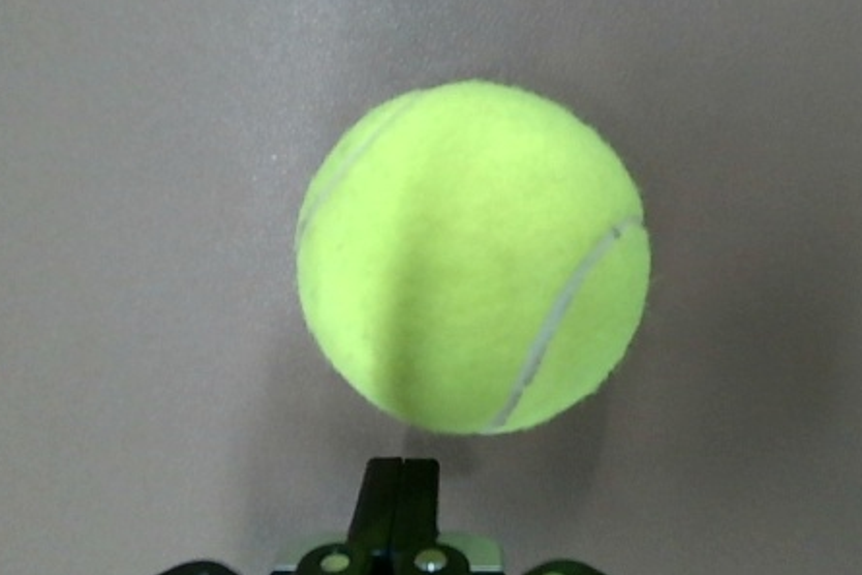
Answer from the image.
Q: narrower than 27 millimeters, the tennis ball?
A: No.
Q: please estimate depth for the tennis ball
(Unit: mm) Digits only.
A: 122
